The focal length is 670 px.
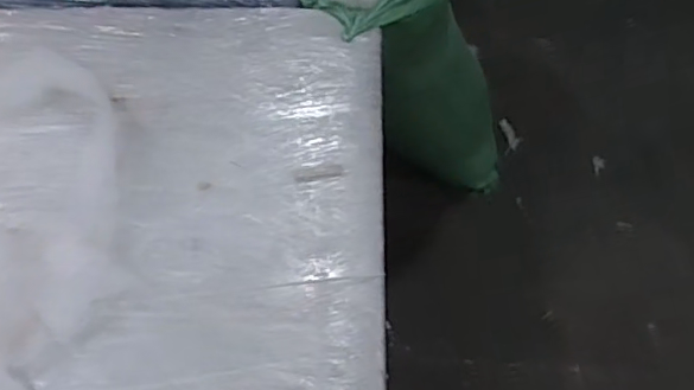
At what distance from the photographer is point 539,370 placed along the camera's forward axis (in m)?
1.334

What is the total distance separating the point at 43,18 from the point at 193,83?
0.268 m

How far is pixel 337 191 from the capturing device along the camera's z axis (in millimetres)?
855

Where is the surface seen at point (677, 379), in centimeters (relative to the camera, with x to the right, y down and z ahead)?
(64.9, 36.3, 135.0)

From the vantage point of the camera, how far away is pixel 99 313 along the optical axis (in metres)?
0.770

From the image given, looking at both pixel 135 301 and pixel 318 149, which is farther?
pixel 318 149

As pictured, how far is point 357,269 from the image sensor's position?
31.58 inches

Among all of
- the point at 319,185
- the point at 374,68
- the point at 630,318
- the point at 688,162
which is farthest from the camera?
the point at 688,162

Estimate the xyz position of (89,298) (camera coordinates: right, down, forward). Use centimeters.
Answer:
(-30.4, 12.1, 77.4)

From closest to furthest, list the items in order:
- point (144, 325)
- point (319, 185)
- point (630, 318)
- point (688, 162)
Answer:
point (144, 325) → point (319, 185) → point (630, 318) → point (688, 162)

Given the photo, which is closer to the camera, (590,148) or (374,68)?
(374,68)

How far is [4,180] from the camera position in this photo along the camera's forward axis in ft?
2.813

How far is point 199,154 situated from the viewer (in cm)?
87.5

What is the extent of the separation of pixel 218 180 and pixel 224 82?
15.5 centimetres

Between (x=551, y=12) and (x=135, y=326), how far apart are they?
1463 millimetres

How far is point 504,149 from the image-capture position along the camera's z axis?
158.5 centimetres

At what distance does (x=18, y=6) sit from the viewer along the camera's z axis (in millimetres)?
1007

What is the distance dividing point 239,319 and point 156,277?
0.114 metres

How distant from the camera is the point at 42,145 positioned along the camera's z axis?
0.877 m

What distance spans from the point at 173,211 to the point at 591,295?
100.0 centimetres

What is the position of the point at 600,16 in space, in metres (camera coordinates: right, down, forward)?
(0.647, -0.460, 1.727)

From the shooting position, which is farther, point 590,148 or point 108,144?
point 590,148

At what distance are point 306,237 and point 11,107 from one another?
460 millimetres
